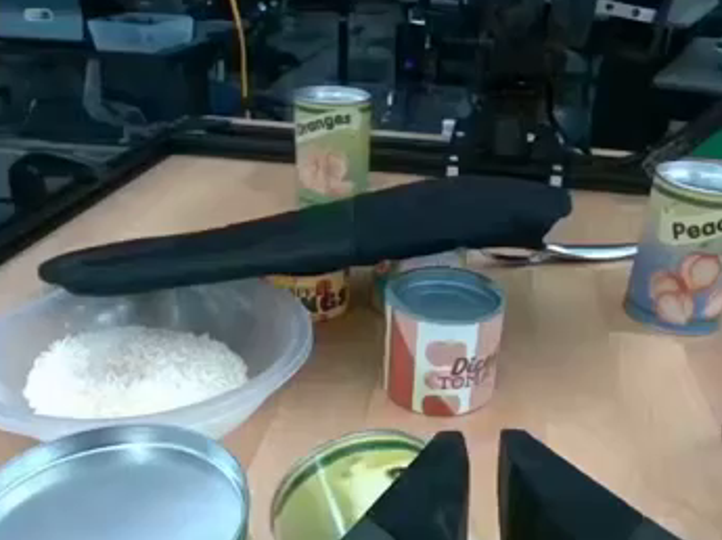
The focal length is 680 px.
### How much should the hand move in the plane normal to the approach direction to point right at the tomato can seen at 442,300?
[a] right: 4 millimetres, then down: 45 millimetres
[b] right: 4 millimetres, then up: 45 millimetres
[a]

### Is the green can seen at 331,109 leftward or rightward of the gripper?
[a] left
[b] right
[a]

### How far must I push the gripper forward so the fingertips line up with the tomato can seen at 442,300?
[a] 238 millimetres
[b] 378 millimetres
[a]

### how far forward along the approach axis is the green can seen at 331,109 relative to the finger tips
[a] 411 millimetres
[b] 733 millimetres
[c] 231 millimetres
[a]

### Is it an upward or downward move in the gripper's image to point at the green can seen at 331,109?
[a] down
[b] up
[b]

